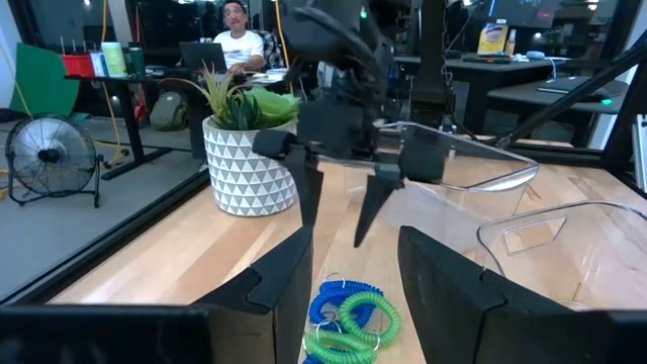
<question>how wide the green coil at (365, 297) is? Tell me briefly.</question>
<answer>The width across the green coil at (365, 297) works out to 5.2 cm.</answer>
